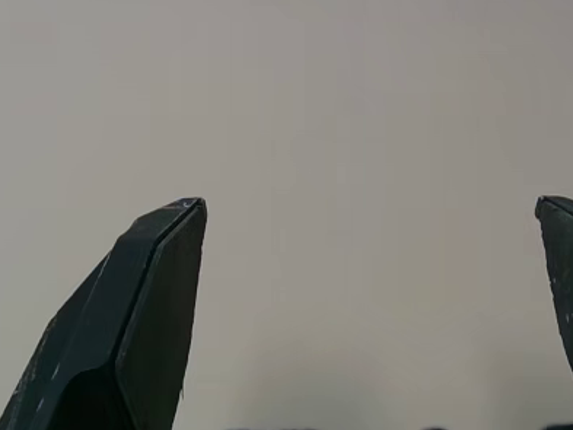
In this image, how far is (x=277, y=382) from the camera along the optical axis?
0.191 meters

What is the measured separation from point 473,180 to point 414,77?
0.289 ft

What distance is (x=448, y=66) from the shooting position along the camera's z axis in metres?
0.337

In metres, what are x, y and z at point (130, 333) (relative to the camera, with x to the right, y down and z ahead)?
(-0.022, 0.016, 0.083)

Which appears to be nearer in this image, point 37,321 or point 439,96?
point 37,321

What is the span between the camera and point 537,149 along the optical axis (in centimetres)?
28.4

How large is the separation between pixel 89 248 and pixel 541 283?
0.582 ft

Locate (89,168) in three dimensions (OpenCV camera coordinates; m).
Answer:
(-0.086, -0.021, 0.259)

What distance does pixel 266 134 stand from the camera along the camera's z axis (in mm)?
282

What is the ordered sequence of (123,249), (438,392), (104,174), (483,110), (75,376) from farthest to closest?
1. (483,110)
2. (104,174)
3. (438,392)
4. (123,249)
5. (75,376)

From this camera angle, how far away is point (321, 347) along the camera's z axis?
0.659 ft

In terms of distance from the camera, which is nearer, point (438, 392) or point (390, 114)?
point (438, 392)

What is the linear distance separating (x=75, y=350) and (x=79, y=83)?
10.04 inches

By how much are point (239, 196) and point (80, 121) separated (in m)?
0.093

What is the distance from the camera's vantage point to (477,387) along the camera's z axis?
0.191 metres

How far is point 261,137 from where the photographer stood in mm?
280

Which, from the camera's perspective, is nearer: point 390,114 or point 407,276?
point 407,276

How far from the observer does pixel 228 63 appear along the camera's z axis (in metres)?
0.327

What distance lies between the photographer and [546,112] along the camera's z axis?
1.007 ft

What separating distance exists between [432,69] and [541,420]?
21.4 centimetres

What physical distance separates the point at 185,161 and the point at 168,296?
0.172m

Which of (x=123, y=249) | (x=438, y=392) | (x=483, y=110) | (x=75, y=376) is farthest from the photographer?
(x=483, y=110)

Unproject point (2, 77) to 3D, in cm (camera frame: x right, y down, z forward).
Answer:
(-14.8, -7.2, 30.6)
